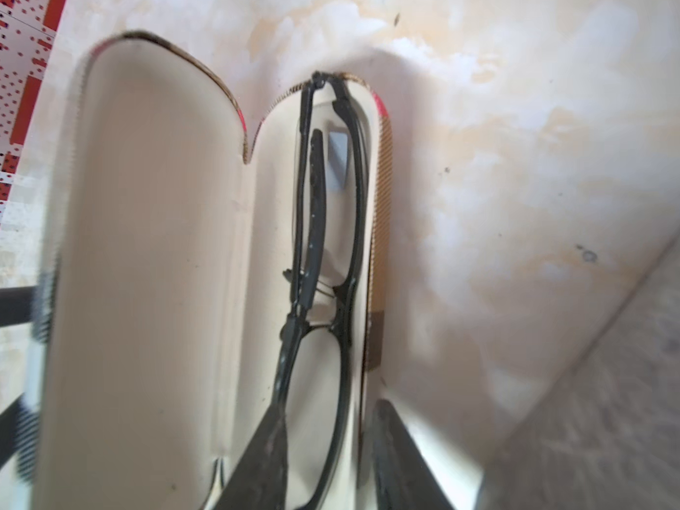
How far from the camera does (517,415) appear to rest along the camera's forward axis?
0.327 ft

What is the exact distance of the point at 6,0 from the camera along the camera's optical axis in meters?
0.27

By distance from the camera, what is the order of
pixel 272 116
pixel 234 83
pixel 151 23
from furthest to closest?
1. pixel 151 23
2. pixel 234 83
3. pixel 272 116

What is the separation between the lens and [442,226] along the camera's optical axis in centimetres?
11.1

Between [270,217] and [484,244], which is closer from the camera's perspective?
[484,244]

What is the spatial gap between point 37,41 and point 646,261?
1.539ft

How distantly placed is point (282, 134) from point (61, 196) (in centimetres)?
7.8

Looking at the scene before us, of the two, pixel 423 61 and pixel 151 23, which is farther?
pixel 151 23

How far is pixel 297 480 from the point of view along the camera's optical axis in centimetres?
12.7

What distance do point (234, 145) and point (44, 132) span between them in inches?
9.92

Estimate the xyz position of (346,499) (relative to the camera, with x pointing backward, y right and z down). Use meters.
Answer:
(-0.117, 0.002, 0.079)

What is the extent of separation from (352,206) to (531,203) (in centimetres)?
5.7

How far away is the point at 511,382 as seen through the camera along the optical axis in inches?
3.96

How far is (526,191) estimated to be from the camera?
0.10m

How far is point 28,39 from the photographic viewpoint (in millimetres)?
292

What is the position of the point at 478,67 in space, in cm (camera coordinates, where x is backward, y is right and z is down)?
(-10.9, 4.5, -5.7)

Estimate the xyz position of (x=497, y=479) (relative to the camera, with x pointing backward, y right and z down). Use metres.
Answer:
(-0.100, 0.045, 0.061)

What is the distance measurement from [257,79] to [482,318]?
13.7cm

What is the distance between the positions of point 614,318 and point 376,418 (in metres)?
0.07

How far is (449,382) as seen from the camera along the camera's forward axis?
0.11m

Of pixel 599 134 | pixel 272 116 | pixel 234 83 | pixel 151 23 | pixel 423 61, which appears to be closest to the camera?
pixel 599 134

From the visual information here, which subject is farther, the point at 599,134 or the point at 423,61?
the point at 423,61

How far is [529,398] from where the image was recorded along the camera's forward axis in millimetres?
98
